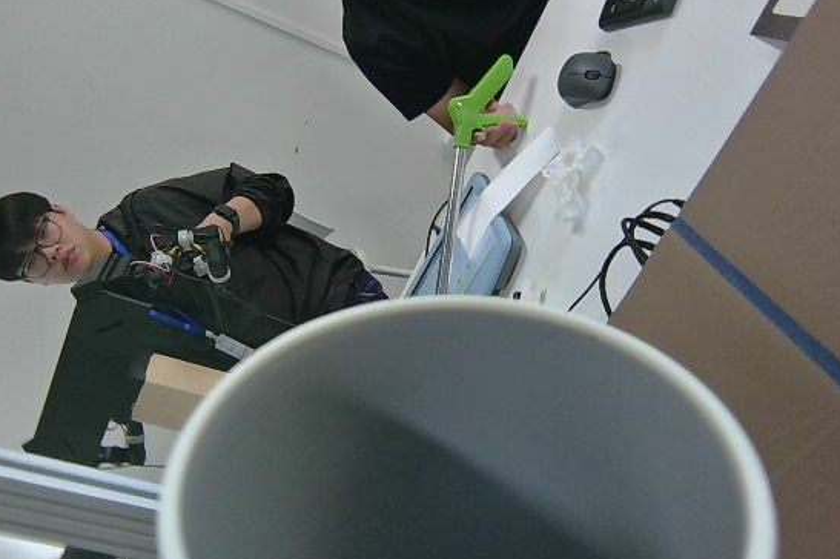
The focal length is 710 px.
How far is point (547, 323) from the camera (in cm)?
12.6
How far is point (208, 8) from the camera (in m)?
2.175
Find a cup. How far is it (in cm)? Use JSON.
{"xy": [430, 463], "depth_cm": 14.2}
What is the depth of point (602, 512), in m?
0.133
